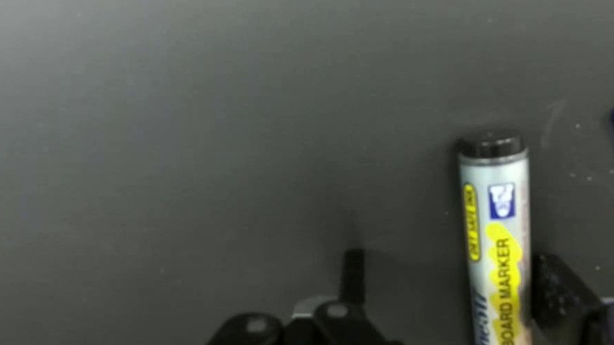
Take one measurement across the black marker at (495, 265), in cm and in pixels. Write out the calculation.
Actual span ≈ 1.8 cm
Edge pixels: (467, 267), (529, 263)
Span in the image = sqrt((529 - 467)^2 + (267 - 263)^2) = 62 px
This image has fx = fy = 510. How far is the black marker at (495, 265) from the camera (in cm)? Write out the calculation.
Distance = focal length * actual span / span in the image = 510 * 1.8 / 62 = 14.8 cm
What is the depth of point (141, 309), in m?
0.170
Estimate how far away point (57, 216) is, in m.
0.158
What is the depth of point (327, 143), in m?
0.153
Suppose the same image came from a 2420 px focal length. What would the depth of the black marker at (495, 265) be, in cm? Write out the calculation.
Distance = focal length * actual span / span in the image = 2420 * 1.8 / 62 = 70.3 cm
